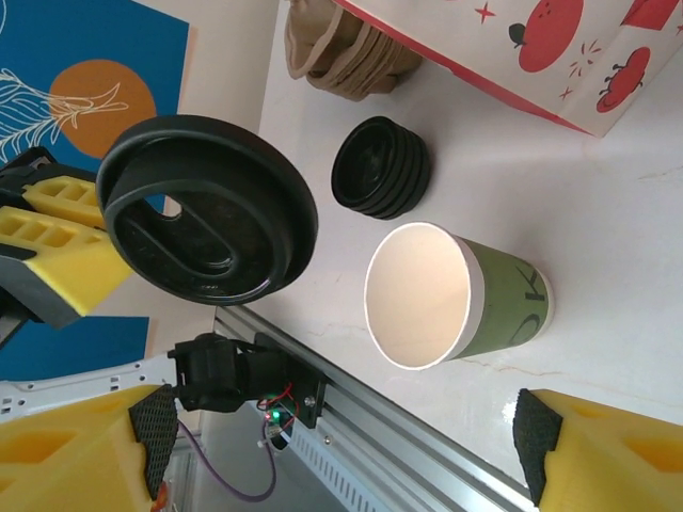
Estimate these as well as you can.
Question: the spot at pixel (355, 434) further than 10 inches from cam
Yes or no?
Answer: yes

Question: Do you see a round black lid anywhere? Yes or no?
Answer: yes

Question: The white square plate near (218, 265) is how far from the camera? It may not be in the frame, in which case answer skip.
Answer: skip

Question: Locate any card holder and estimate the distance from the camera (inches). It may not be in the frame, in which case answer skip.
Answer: skip

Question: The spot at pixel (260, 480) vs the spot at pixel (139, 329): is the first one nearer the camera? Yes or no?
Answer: yes

